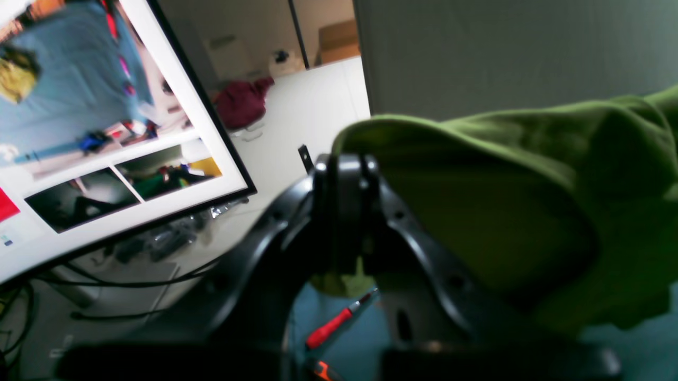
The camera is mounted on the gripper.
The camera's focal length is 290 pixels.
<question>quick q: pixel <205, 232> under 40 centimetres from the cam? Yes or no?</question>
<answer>No.</answer>
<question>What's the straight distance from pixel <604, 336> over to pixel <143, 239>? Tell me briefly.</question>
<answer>Looks like 80.7 centimetres.</answer>
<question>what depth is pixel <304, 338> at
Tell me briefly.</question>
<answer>Roughly 43.3 centimetres.</answer>
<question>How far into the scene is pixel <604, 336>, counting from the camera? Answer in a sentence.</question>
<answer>It's roughly 35.1 centimetres from the lens.</answer>
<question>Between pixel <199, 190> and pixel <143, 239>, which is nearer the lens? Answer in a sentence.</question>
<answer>That's pixel <199, 190>.</answer>
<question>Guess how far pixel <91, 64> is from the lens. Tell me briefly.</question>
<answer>Depth: 32.9 centimetres.</answer>
